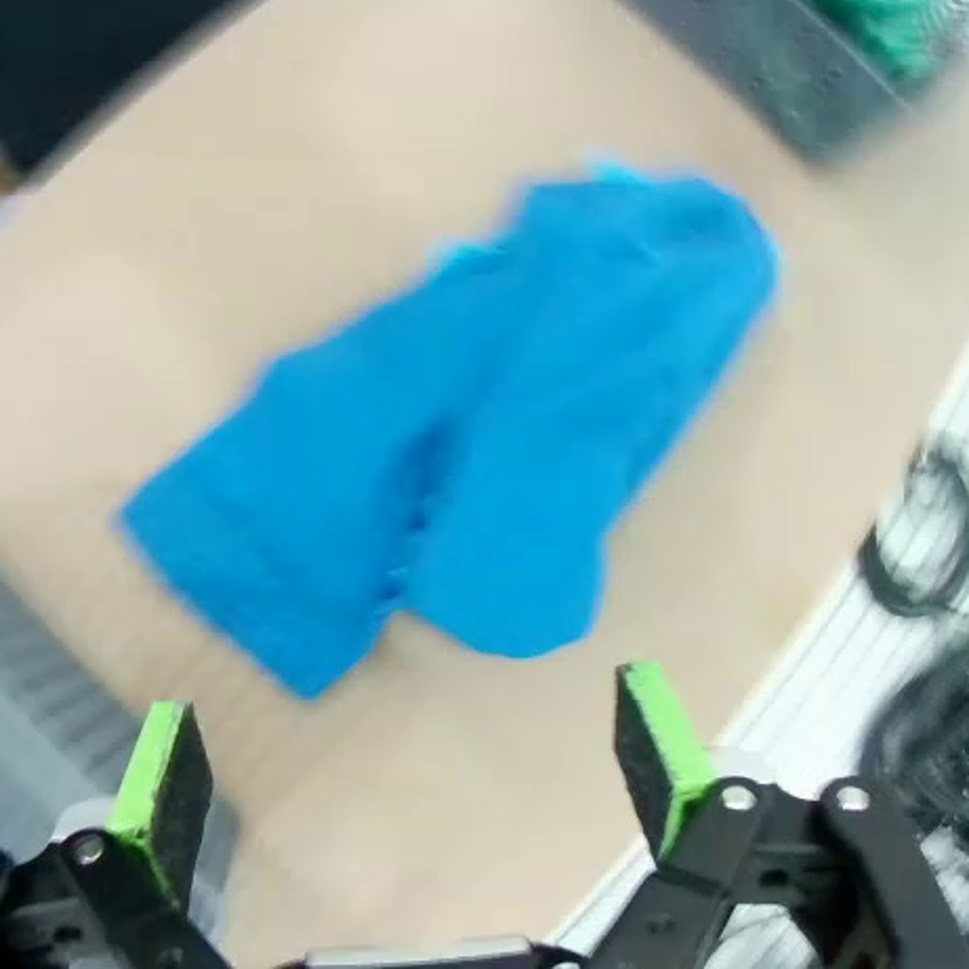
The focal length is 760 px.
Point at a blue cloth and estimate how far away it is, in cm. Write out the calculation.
Location: (436, 463)
Opposite edges: (391, 301), (595, 602)
Size in pixels = √((595 - 391)² + (602 - 301)²) = 364 px
Physical size ≈ 19.9 cm
Distance from the camera = focal length · physical size / size in pixels = 760 · 19.9 / 364 = 41.5 cm
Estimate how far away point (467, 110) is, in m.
0.477
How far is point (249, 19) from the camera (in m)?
0.473
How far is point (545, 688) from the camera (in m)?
0.447
